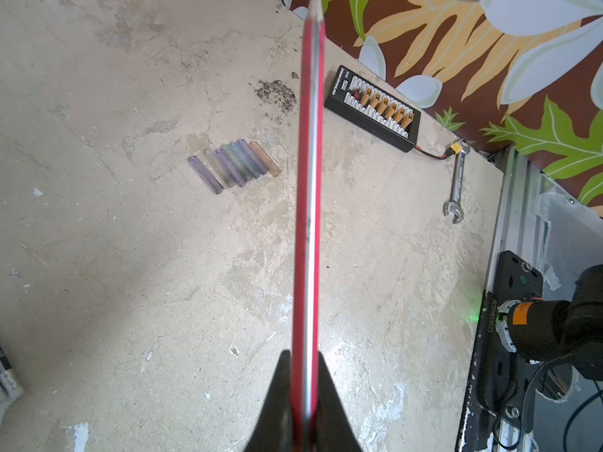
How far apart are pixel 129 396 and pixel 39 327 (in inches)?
3.49

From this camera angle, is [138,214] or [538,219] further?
[538,219]

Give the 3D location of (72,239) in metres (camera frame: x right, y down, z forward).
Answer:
(-0.205, 0.011, 0.226)

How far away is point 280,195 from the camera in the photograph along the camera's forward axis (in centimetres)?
29.9

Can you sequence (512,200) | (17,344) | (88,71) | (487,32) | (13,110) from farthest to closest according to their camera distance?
(512,200) → (487,32) → (88,71) → (13,110) → (17,344)

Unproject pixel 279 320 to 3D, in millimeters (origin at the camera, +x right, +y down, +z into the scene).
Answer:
(-22, 89, 257)

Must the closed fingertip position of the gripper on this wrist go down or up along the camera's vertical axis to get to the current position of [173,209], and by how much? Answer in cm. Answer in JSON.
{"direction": "up", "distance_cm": 6.5}

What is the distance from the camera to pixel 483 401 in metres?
0.288

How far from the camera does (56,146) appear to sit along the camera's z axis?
245 millimetres

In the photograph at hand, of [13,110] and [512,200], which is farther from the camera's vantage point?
[512,200]

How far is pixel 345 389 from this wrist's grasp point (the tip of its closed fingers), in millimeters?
195

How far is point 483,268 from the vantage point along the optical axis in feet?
1.172

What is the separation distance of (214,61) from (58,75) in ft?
0.546

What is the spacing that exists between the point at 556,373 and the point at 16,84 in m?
0.697

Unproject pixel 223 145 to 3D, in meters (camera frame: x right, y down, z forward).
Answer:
(-0.092, -0.089, 0.297)

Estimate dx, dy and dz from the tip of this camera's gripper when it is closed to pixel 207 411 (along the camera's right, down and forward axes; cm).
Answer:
(-8.0, 9.9, 12.2)

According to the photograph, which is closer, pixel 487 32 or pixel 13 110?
pixel 13 110

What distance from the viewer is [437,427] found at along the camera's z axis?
0.271m

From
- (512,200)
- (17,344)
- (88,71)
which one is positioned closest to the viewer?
(17,344)

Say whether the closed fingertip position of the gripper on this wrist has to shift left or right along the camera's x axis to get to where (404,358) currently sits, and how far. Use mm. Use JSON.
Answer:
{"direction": "right", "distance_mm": 115}

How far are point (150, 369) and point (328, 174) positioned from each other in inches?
10.45

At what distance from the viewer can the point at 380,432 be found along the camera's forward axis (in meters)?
0.253

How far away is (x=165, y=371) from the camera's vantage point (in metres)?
0.217

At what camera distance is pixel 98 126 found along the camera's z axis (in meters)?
0.263

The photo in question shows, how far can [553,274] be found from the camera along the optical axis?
0.386 meters

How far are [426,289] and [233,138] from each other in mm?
295

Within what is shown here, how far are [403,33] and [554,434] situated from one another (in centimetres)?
55.8
